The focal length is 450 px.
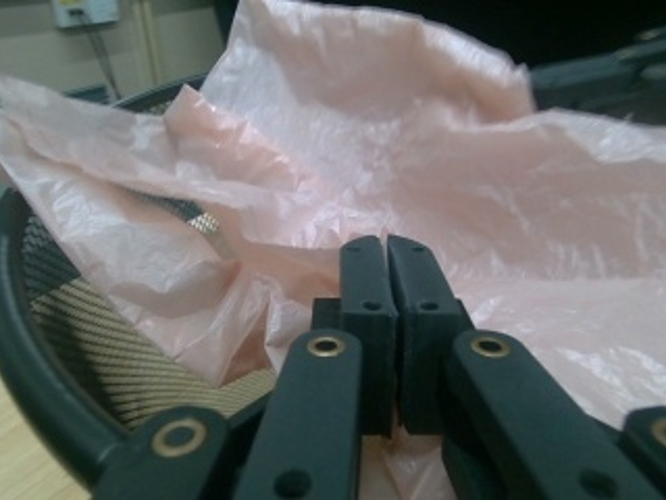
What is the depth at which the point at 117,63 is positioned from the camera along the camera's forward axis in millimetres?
1401

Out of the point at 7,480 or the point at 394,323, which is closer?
the point at 394,323

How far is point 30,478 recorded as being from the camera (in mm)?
320

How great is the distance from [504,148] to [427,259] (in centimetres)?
9.5

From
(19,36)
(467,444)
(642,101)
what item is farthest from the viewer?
(19,36)

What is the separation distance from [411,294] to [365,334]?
0.038 feet

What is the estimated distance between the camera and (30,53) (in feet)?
3.99

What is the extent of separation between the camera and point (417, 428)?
80 millimetres

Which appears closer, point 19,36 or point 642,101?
point 642,101

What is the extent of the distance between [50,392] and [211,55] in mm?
1752

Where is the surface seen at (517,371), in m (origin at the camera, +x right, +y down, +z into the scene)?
(0.026, 0.017, 0.064)

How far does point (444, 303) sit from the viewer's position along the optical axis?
0.263ft

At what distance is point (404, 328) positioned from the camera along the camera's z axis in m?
0.08

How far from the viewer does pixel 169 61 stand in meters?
1.52

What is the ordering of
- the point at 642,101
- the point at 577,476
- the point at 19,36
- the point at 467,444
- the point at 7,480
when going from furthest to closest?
the point at 19,36
the point at 7,480
the point at 642,101
the point at 467,444
the point at 577,476

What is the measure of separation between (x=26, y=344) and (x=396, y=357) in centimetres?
6.8

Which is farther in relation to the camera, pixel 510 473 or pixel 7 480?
pixel 7 480

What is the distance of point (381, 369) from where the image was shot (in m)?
0.08

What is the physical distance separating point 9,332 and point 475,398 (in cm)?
8.4

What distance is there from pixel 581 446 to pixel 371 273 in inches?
1.95

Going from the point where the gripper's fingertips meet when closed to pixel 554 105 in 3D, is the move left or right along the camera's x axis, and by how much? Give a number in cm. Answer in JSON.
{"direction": "right", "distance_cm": 8.3}

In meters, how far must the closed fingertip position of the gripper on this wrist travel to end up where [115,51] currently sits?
1.56

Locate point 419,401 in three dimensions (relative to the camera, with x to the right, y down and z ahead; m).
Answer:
(0.015, 0.027, 0.080)

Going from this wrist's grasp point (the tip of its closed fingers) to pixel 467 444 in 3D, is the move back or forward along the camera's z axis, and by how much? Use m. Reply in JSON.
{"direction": "back", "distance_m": 0.044}

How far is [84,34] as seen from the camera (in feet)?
4.23

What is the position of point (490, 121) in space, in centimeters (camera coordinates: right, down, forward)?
(6.4, -5.2, 18.3)

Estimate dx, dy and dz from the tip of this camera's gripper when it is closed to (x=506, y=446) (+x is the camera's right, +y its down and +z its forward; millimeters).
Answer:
(10, 16, -60)
